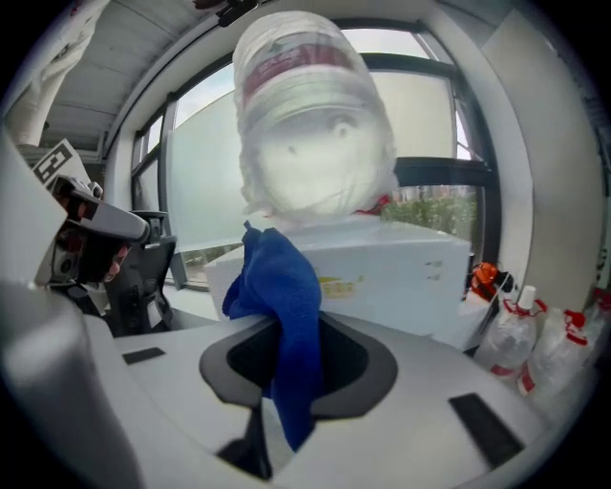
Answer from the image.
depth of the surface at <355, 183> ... 17.0 cm
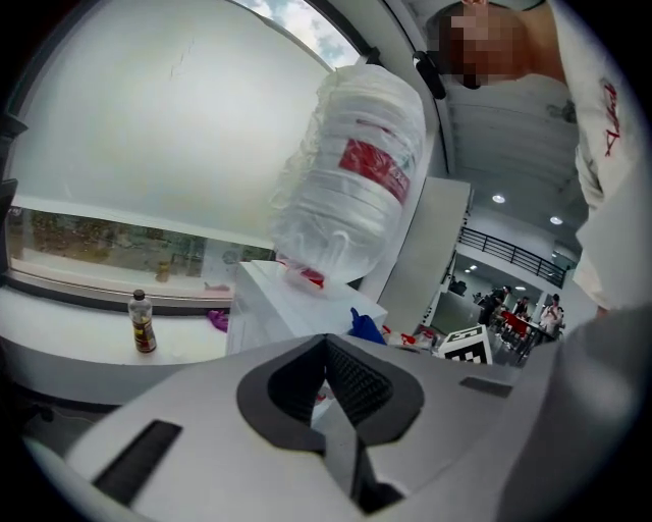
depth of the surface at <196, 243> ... 81.2 cm
